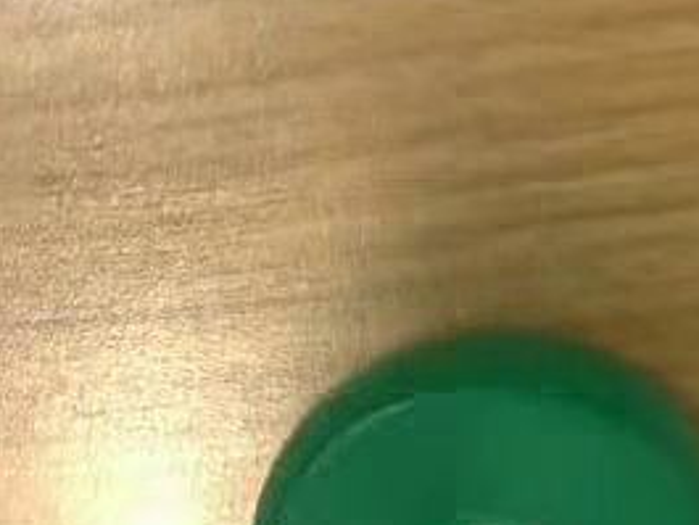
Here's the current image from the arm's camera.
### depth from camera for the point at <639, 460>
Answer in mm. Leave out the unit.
105

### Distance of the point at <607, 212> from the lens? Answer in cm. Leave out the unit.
12.2

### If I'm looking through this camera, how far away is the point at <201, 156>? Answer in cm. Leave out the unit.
13.3

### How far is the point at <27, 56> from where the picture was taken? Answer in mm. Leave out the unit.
137

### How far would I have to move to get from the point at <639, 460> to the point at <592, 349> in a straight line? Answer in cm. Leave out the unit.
1.9

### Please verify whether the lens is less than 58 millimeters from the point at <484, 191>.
no

